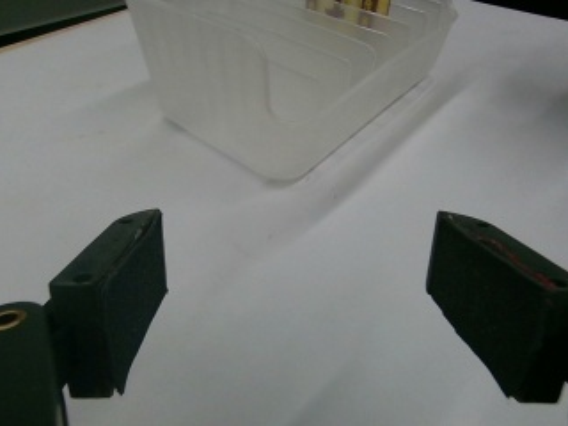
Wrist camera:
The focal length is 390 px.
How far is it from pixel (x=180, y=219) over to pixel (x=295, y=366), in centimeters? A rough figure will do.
Somewhere around 11 cm.
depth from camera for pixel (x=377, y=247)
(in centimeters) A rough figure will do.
22 cm.
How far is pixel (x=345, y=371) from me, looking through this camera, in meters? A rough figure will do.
Maybe 0.17 m.
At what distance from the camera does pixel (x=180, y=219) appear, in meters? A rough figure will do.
Approximately 0.22 m.
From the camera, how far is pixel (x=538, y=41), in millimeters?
That's 417 mm.
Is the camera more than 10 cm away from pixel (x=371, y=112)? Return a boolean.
true
